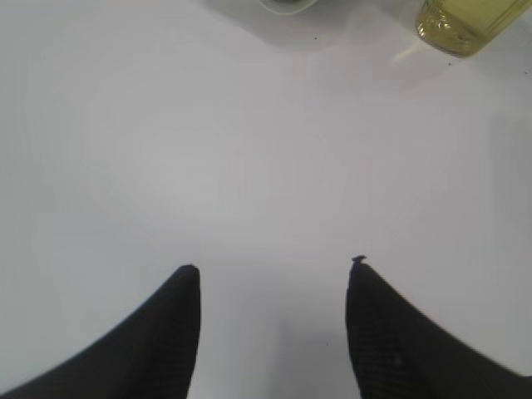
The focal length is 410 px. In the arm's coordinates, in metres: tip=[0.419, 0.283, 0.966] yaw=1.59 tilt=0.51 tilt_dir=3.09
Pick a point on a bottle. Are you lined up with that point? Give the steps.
Bottle: pixel (459, 27)
Spot straight below the gripper: (260, 261)
Offset right in the image ≈ 0.157 m
Offset up in the image ≈ 0.186 m
Image right, in the arm's axes = (cos(yaw), sin(yaw)) = (cos(1.59), sin(1.59)) = (-0.019, 1.000)
Image up, in the arm's axes = (-sin(yaw), cos(yaw)) = (-1.000, -0.019)
Move = offset right × image right + offset up × image up = 0.157 × (-0.019, 1.000) + 0.186 × (-1.000, -0.019) = (-0.189, 0.153) m
New position = tip + move = (0.419, 0.283) + (-0.189, 0.153) = (0.230, 0.436) m
Length of the move = √((-0.189)² + 0.153²) = 0.243 m
Lined up (within 0.02 m)? 0.243 ≥ 0.02, so no
